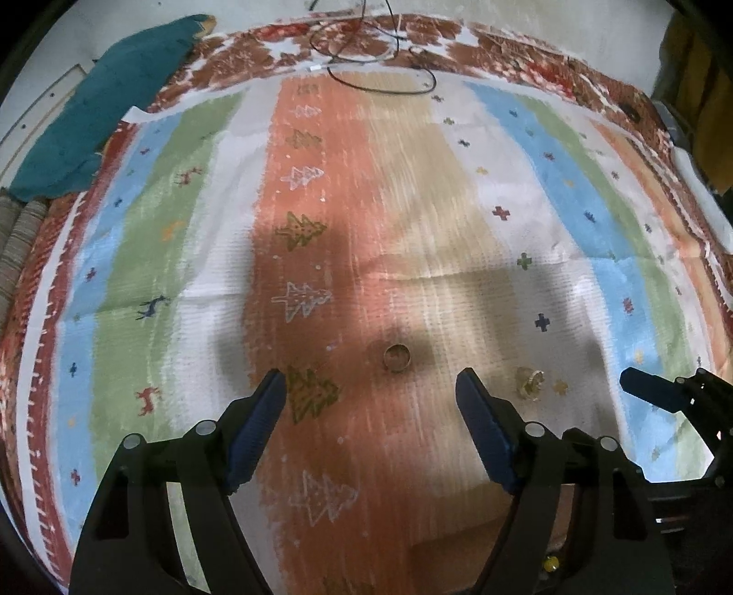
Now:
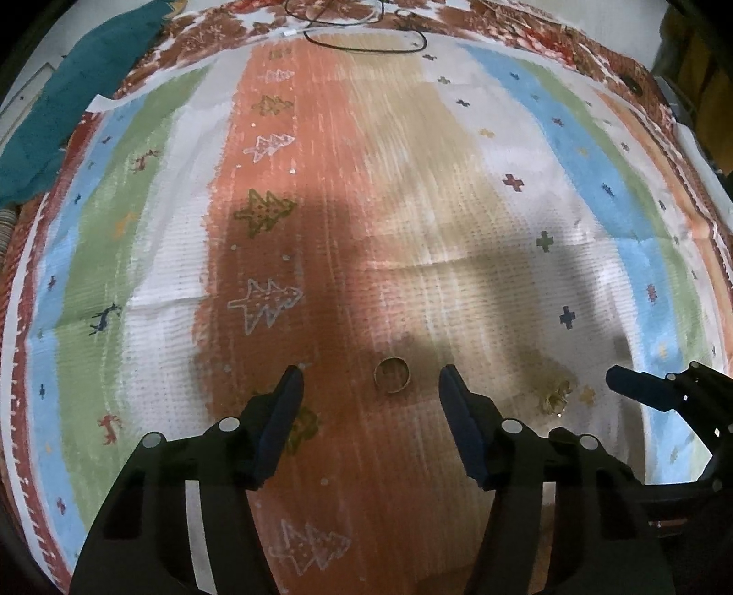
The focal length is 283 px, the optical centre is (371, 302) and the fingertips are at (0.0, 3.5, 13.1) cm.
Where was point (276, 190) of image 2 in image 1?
[310, 214]
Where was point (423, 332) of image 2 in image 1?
[422, 327]
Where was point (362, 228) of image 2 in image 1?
[377, 247]
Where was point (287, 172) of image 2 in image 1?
[318, 200]
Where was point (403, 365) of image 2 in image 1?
[406, 351]
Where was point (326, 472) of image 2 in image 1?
[342, 432]
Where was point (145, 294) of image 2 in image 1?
[197, 288]
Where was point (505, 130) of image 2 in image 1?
[498, 167]
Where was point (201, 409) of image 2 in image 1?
[244, 379]
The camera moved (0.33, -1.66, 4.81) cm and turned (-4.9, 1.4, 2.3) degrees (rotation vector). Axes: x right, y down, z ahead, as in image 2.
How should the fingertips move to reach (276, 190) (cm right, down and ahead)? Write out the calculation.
Match in image 1: (310, 214)
Lens distortion: too large to triangulate
Depth by eye ≈ 17.3 cm
Right of the camera ≈ -6.4 cm
Down from the camera ≈ -7.6 cm
Offset = (right, down, depth) - fingertips = (-6.4, -7.6, 17.3) - (0.0, 3.5, 13.1) = (-6.4, -11.1, 4.2) cm
If I closed now, would that point be between the fingertips? no
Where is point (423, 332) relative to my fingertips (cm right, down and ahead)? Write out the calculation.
Match in image 1: (422, 327)
Lens distortion: small
With the camera's turn undone = (422, 327) rotated by (4.9, -1.4, -2.3) degrees = (415, 301)
Parallax in y = 301 - 332 = -31 px
Pixels from centre = 301 - 302 = -1 px
Depth = (focal length · move down - pixels from centre · move ahead) / parallax = (283 · (-1.66) - (-1) · 4.81) / (-31) = (-469.78 - (-4.81)) / (-31) = -464.97 / (-31) = 15.0 cm
Right of the camera = (x - centre x) · depth / focal length = (423 - 371) · 15.0 / 283 = 2.8 cm
Down from the camera = (y - centre y) · depth / focal length = (332 - 302) · 15.0 / 283 = 1.6 cm
Offset = (right, down, depth) - fingertips = (2.8, 1.6, 15.0) - (0.0, 3.5, 13.1) = (2.8, -1.9, 1.9) cm
If I closed now, would that point be between the fingertips? no
